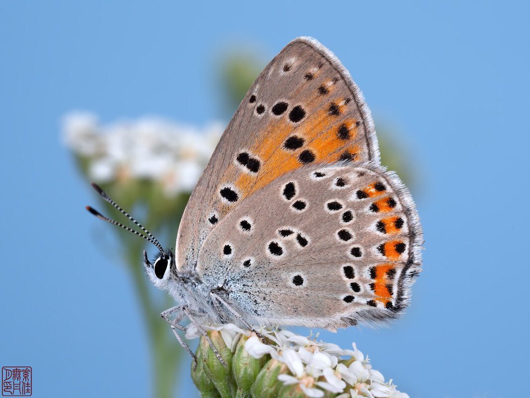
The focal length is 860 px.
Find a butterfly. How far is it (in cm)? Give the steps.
Position in the image: (292, 212)
Edges: (220, 358), (348, 71)
Size in pixels = sqrt((348 - 220)^2 + (358 - 71)^2) = 314 px
Real size ≈ 1.9 cm
Depth = focal length * real size / size in pixels = 860 * 1.9 / 314 = 5.2 cm
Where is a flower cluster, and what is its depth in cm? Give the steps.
Position in the image: (142, 150)
Edges: (64, 139), (209, 158)
Size in pixels = sqrt((209 - 64)^2 + (158 - 139)^2) = 146 px
Real size ≈ 1.2 cm
Depth = focal length * real size / size in pixels = 860 * 1.2 / 146 = 7.1 cm
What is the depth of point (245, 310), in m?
0.06
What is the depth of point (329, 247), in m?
0.05
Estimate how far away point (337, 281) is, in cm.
5.3
